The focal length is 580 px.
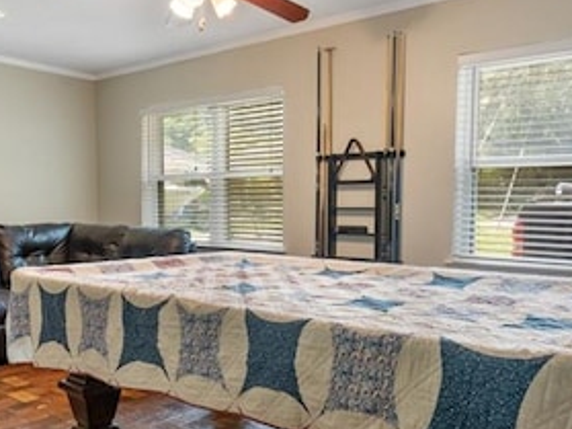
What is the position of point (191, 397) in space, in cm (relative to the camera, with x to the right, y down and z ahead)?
(-29, 57, 178)

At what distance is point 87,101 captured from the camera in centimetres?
601

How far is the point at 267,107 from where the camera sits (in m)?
4.66

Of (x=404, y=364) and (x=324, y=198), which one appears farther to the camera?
(x=324, y=198)

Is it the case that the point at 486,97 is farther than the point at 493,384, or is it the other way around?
the point at 486,97

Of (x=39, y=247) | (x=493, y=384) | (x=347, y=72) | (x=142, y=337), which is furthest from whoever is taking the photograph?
(x=39, y=247)

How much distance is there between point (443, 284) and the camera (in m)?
2.31

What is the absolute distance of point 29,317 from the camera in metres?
2.43

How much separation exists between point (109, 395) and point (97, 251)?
2.43 meters

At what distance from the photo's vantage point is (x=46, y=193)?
566cm

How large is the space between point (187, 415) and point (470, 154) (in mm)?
2246

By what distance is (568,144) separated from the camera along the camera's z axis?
3.24 meters

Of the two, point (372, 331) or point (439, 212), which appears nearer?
point (372, 331)

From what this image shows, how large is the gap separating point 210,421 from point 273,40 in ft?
9.47

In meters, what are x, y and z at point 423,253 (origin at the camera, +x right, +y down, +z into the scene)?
(0.89, 0.26, 3.73)

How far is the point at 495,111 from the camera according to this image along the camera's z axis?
11.5ft

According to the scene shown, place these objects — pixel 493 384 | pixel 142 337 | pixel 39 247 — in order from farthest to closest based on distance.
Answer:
pixel 39 247, pixel 142 337, pixel 493 384

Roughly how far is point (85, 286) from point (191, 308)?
1.94 ft

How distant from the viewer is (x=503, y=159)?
3.45 m

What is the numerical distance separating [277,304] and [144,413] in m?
1.66

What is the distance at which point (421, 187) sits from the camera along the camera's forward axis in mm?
3738

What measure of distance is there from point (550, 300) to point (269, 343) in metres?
1.00

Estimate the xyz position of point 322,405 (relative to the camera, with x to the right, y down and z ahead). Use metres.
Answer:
(0.10, 0.49, 1.47)
